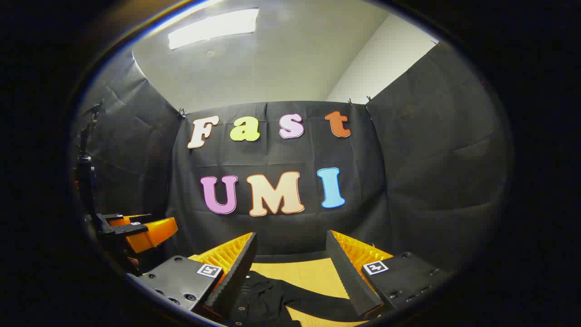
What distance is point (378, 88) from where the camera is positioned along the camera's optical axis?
1.10m

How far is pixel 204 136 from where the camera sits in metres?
1.03

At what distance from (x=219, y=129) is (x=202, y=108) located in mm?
1735

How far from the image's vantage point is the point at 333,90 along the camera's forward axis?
7.056 ft

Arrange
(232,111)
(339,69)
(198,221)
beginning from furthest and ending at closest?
(339,69) > (232,111) > (198,221)

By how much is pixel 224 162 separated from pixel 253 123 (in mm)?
418

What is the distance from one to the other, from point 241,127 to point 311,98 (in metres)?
1.91

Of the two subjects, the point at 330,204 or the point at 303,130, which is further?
the point at 303,130

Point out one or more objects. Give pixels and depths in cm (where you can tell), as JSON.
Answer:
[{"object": "dark stand", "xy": [86, 177]}, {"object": "table", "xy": [313, 274], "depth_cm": 57.6}]

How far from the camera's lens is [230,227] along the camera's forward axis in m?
0.91

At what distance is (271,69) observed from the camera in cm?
161.6

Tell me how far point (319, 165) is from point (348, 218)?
0.46m

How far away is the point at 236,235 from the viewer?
2.957 ft

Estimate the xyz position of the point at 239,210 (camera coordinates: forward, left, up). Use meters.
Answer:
(0.932, 0.319, -0.248)

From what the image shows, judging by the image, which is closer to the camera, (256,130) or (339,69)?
(256,130)

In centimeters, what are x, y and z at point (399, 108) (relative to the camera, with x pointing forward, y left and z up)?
(79.5, -86.6, 60.6)

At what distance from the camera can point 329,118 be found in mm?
1102

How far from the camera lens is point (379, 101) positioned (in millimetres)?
996
